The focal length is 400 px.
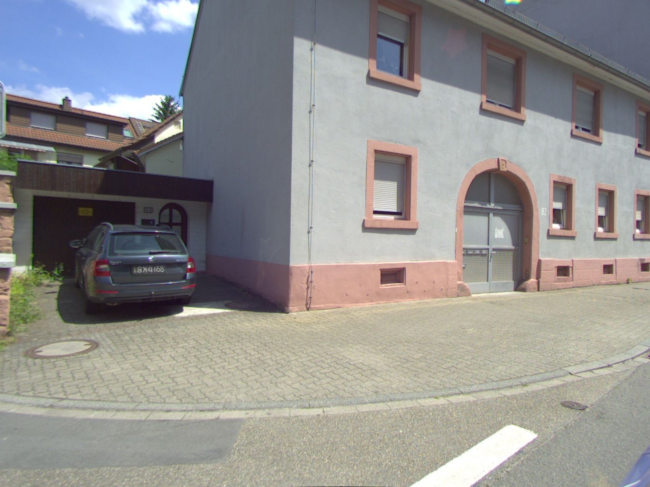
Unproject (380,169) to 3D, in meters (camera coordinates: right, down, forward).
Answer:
(1.19, -1.54, 8.60)

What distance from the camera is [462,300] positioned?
29.2 ft

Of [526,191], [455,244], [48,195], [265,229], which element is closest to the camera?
[265,229]

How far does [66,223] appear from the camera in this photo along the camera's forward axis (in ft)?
34.6

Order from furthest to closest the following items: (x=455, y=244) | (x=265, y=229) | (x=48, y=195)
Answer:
1. (x=48, y=195)
2. (x=455, y=244)
3. (x=265, y=229)

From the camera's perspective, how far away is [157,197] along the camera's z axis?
36.0ft

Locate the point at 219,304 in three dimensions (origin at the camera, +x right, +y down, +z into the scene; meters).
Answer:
(-2.04, 1.13, 7.92)

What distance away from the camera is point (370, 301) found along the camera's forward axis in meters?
8.31

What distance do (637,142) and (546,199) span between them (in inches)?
224

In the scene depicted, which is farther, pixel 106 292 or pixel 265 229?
pixel 265 229

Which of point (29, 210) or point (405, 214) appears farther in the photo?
point (29, 210)

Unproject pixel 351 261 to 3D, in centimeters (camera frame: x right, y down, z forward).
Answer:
(54, 35, 811)

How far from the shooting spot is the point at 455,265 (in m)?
9.43

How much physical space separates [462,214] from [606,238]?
6.73 metres

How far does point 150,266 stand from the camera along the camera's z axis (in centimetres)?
672

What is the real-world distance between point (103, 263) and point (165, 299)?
109 cm

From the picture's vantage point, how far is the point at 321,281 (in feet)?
25.3

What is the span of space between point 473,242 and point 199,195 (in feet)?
24.9

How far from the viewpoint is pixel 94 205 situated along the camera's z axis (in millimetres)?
10920

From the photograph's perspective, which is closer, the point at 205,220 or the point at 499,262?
the point at 499,262

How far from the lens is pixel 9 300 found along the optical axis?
6.20 meters

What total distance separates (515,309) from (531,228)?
3.97 m

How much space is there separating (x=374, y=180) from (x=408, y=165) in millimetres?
908
